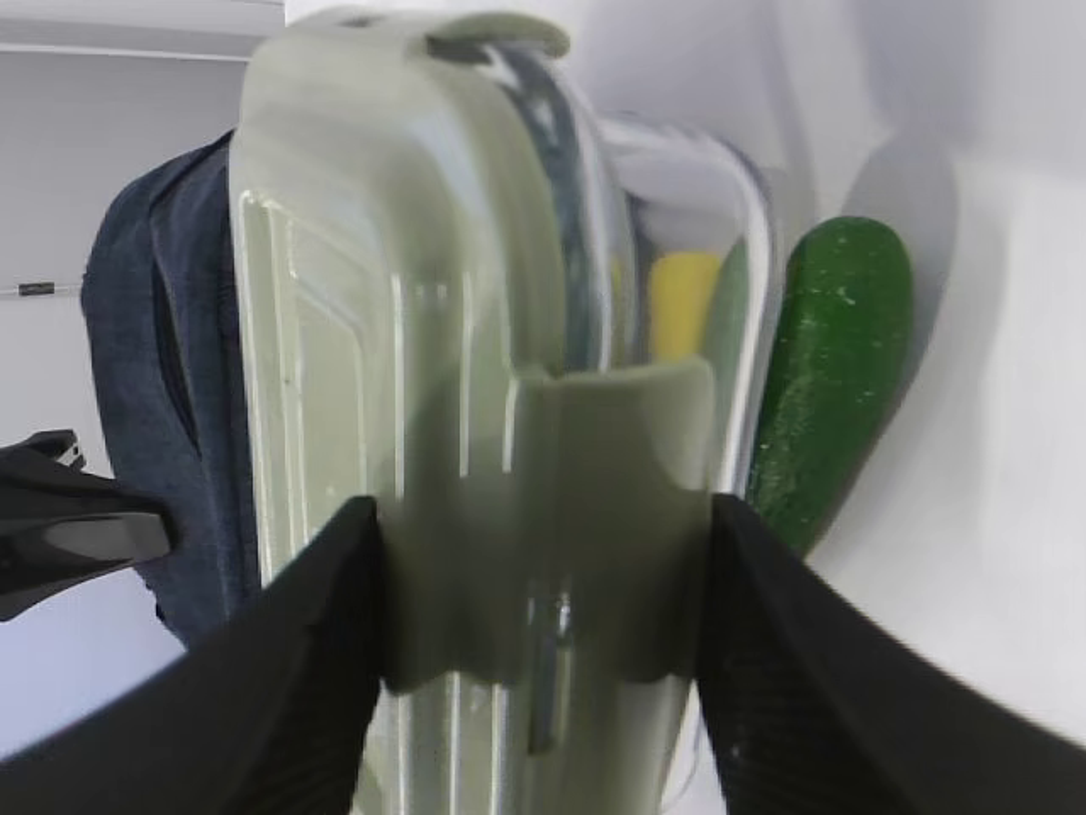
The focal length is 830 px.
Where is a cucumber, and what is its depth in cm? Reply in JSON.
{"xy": [845, 313], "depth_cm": 23.6}
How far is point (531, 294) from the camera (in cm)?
9.0
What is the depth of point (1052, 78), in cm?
21.0
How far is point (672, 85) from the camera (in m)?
0.336
